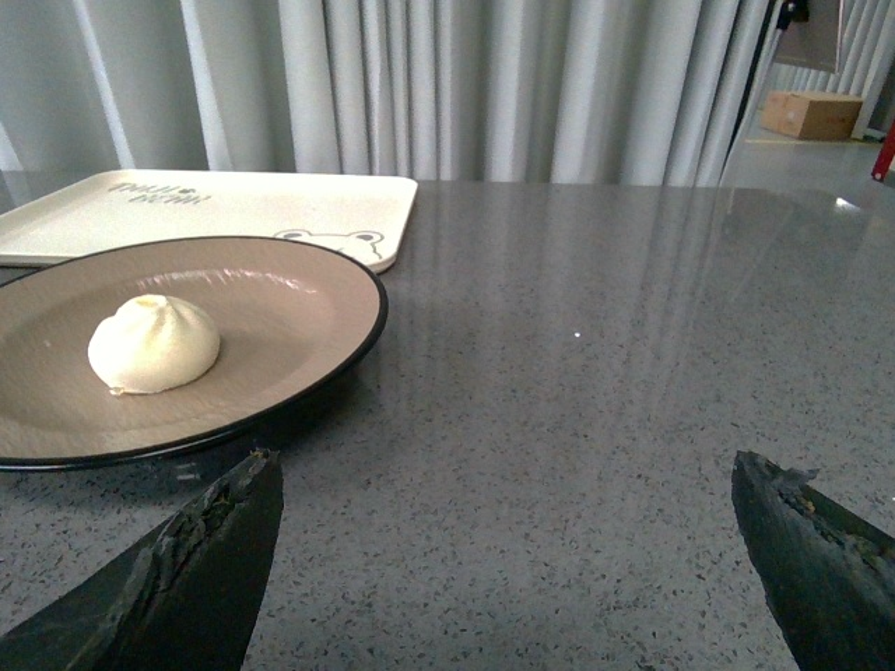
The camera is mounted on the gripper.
Operator: Which direction, left or right, aligns the end effector with the plate @ x=297, y=308?
Robot: Left
Operator: gripper pushed 10 cm where it points... still short of the plate @ x=297, y=308?
Robot: Yes
